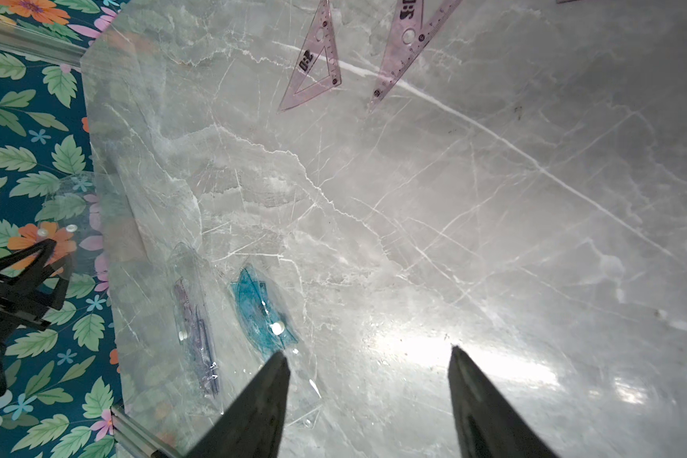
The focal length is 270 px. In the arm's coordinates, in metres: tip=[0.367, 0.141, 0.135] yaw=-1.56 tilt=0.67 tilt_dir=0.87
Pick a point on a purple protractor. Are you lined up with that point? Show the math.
Purple protractor: at (319, 40)
Where the gripper would land if lowered straight down: (447, 279)
Error right in the picture: about -0.119 m
Error up in the picture: about 0.194 m
Picture right, in the arm's axes = (cos(yaw), sin(yaw)) = (cos(-1.56), sin(-1.56)) = (0.011, -1.000)
Picture up, in the arm's axes = (-sin(yaw), cos(yaw)) = (1.000, 0.011)
Move = error right * picture right + error up * picture up = -0.119 * (0.011, -1.000) + 0.194 * (1.000, 0.011) = (0.193, 0.121) m
Goal = tip + move = (0.367, 0.141) + (0.193, 0.121) = (0.560, 0.262) m
Distance to move = sqrt(0.193^2 + 0.121^2) = 0.228 m
Lined up (within 0.02 m)? 0.228 >= 0.02, so no
